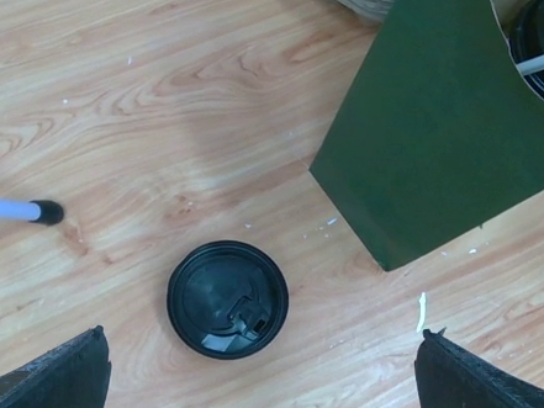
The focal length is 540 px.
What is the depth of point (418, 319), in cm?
44.5
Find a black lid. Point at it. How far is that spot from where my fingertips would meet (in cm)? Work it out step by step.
Where the fingertips would meet: at (262, 342), depth ≈ 14.9 cm
Black lid: at (226, 290), depth ≈ 41.6 cm
Forward = object depth - fingertip depth = 41.6 - 14.9 = 26.7 cm
Right of the fingertips ≈ -3.1 cm
Down from the fingertips ≈ -0.9 cm
Distance = √(forward² + right² + down²) = √(26.7² + (-3.1)² + (-0.9)²) = 26.9 cm
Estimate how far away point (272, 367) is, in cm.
42.6
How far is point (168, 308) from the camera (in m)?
0.402
